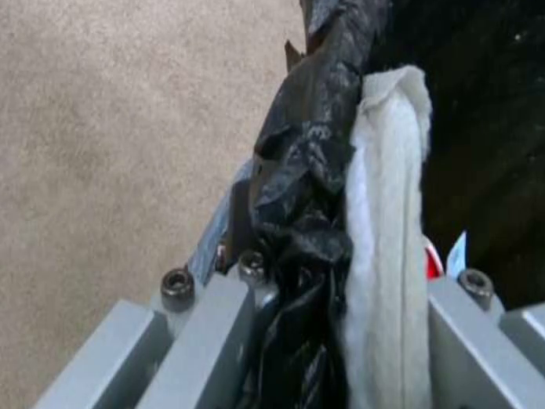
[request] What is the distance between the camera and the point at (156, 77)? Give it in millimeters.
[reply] roughly 585 mm
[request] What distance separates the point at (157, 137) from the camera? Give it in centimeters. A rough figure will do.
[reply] roughly 55 cm
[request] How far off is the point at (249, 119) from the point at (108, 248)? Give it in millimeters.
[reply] roughly 287 mm
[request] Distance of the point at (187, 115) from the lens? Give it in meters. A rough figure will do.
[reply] roughly 0.59 m
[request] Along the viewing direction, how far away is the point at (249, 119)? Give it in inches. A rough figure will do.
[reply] roughly 26 in
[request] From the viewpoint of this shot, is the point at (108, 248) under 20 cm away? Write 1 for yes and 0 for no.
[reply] 0
